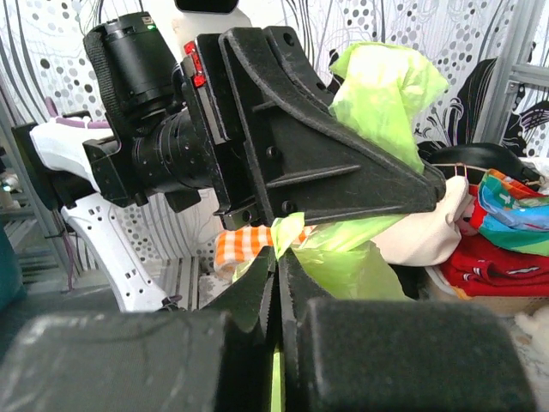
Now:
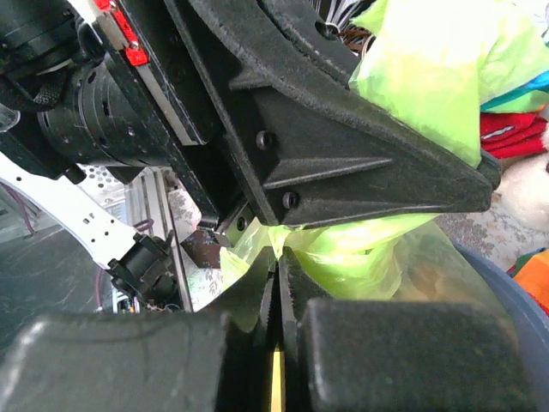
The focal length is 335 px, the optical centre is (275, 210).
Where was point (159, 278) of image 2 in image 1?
hidden
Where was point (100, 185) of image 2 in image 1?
[142, 259]
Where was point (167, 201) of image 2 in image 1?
[197, 284]
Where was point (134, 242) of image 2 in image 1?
[161, 305]
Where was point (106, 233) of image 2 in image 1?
[141, 291]
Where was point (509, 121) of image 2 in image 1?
[533, 261]
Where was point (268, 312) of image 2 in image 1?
on the gripper
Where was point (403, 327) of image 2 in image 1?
on the gripper
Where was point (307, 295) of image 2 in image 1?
on the gripper
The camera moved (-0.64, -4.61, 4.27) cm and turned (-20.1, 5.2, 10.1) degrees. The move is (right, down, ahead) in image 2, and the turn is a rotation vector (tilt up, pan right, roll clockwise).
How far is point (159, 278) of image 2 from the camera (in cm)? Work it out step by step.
In image 1: hidden, so can't triangulate
Estimated depth ≈ 51.3 cm
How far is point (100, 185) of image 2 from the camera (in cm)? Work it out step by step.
In image 1: (142, 259)
Lens distortion: small
With the camera's turn undone = (142, 259) rotated by (20.1, -5.2, -10.1) degrees = (106, 167)
Shift in y = 167 − 185 = -18 px
Pixels from centre = 167 − 210 = -43 px
Depth = (focal length × move down − pixels from centre × move ahead) ÷ shift = (335 × (-4.61) − (-43) × 4.27) ÷ (-18) = (-1544.35 − (-183.61)) ÷ (-18) = -1360.74 ÷ (-18) = 75.6 cm
